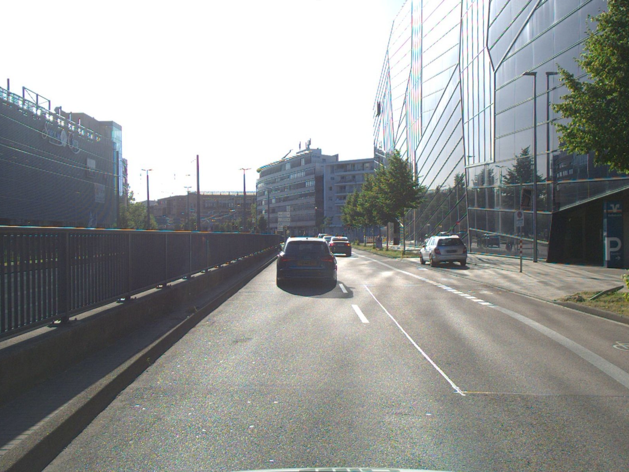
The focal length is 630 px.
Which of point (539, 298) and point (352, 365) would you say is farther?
point (539, 298)

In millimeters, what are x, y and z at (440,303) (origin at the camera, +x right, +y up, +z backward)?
(2777, -1423, -14049)

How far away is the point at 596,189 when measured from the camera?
24830mm

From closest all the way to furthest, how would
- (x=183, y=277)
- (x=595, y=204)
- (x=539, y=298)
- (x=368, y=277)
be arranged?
(x=183, y=277), (x=539, y=298), (x=368, y=277), (x=595, y=204)

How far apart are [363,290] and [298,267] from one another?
2.00 metres

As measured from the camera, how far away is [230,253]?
21.3m

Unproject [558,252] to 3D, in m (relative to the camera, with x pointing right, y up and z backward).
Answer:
(11.48, -0.76, -29.91)

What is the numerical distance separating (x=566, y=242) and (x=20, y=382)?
90.5ft

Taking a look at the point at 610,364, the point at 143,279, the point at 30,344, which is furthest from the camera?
the point at 143,279

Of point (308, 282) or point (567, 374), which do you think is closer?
point (567, 374)

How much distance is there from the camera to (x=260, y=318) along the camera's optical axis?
11.4 meters

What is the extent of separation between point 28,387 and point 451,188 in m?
63.5

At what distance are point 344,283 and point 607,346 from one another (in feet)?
36.0

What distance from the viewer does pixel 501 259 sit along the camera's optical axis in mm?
32087

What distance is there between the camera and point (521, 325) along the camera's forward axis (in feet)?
35.7

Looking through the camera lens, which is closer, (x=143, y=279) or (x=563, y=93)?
(x=143, y=279)

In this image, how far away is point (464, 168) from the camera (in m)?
45.1

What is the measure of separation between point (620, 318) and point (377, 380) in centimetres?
744

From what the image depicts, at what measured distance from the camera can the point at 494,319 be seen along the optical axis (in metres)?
11.4

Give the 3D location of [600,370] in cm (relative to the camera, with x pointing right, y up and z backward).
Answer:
(325, -146, -721)

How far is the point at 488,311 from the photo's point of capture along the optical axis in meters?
12.8

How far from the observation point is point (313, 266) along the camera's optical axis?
18037 millimetres

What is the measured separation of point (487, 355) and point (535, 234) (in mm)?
23862
